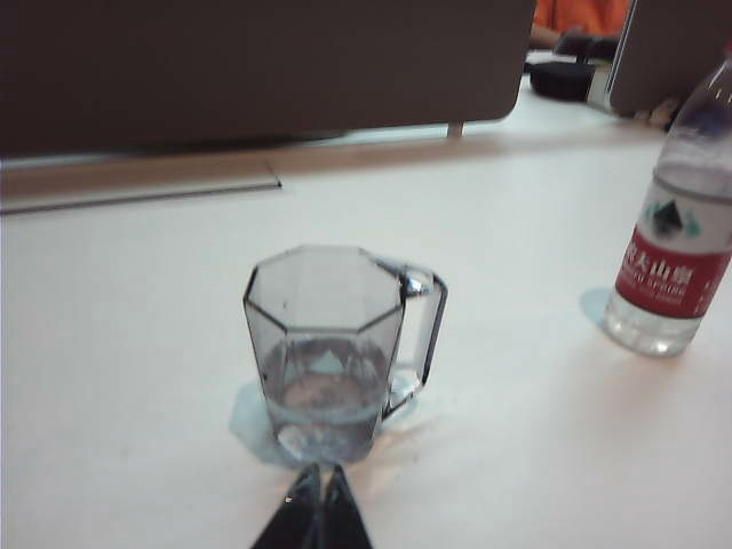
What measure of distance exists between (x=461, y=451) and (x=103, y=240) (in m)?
0.38

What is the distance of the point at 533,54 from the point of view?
62.34 inches

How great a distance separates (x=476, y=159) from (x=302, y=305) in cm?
51.4

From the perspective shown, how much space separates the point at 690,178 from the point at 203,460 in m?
0.33

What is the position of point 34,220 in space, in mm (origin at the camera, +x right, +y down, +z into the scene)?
(-334, -55, 511)

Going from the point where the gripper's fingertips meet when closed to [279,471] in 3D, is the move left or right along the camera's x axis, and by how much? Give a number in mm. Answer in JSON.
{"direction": "left", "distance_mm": 43}

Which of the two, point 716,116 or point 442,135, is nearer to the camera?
point 716,116

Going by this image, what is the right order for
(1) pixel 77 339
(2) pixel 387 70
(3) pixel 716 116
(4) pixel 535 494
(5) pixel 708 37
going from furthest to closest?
(5) pixel 708 37
(2) pixel 387 70
(1) pixel 77 339
(3) pixel 716 116
(4) pixel 535 494

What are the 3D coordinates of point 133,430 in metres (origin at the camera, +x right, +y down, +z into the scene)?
(-0.140, 0.089, 0.301)

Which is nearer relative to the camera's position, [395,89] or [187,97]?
[187,97]

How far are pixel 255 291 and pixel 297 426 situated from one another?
7.2cm

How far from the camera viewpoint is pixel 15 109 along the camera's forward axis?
57.5 cm

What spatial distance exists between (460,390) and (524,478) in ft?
0.23

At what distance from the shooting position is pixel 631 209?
62.0cm

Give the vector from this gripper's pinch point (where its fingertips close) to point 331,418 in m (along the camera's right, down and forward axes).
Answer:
(-0.013, 0.033, 0.165)

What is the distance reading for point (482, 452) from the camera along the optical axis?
302mm

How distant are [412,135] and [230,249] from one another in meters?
0.44

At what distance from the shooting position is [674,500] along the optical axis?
0.926ft

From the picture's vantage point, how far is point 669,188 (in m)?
0.33

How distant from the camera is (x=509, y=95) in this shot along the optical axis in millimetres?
817

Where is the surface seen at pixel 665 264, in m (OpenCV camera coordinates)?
(0.193, -0.007, 0.348)

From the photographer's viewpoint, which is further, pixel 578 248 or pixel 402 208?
pixel 402 208

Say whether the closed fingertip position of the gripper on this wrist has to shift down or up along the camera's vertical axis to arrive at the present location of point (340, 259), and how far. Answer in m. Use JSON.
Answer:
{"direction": "up", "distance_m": 0.047}

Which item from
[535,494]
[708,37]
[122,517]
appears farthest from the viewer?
[708,37]

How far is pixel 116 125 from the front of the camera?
62.4cm

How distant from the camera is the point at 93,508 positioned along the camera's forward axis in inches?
10.19

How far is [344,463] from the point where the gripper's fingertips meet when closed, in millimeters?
203
